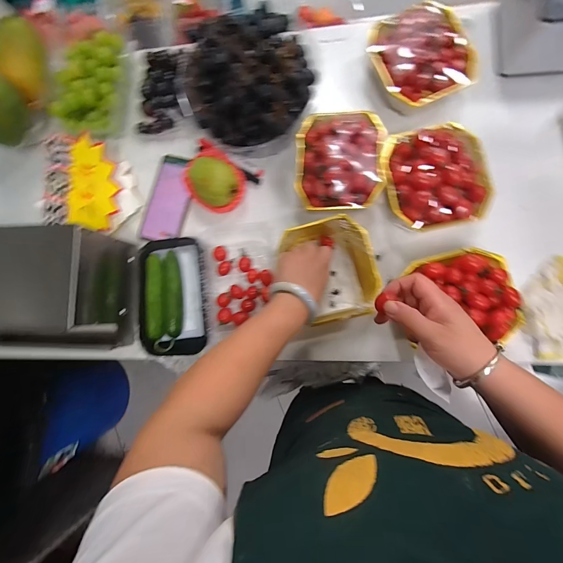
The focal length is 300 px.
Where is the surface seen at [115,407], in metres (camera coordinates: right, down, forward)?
(-0.703, 0.532, 1.248)

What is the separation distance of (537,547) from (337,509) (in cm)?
10.2

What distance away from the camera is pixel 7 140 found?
518mm

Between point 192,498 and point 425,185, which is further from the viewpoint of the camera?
point 425,185

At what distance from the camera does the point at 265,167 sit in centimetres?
51.7

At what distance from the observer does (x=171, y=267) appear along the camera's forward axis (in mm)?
508

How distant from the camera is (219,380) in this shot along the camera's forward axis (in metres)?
0.311

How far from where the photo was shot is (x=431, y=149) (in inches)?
16.66

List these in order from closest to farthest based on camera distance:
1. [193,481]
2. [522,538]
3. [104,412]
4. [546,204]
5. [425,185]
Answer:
1. [522,538]
2. [193,481]
3. [425,185]
4. [546,204]
5. [104,412]

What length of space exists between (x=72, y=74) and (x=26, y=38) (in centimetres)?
12.5

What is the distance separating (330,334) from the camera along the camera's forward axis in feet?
1.574

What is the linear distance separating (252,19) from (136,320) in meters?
0.498

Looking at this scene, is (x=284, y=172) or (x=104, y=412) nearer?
(x=284, y=172)

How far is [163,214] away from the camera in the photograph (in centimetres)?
53.5

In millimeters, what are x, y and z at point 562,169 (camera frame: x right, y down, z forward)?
(442, -176, 465)

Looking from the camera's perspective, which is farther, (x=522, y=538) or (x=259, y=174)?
(x=259, y=174)

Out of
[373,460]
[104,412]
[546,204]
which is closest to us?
[373,460]

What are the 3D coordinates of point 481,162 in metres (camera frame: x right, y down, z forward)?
(0.291, -0.174, 0.431)

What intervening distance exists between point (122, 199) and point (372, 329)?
496 millimetres

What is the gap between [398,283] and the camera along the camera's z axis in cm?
32.8

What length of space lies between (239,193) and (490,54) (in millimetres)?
472

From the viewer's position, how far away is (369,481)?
19.0cm

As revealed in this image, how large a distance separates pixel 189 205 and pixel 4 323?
506 millimetres
